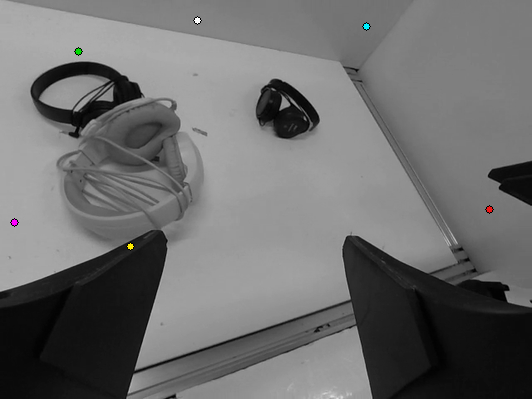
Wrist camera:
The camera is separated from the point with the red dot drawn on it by 79.5 centimeters.
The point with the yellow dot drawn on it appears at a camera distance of 12.0 centimeters.
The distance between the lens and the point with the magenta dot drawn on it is 42.6 centimeters.
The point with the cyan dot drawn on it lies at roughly 95.3 centimeters from the camera.
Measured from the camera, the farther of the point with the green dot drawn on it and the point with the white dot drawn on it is the point with the white dot drawn on it.
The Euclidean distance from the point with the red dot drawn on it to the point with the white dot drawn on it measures 84.3 centimeters.
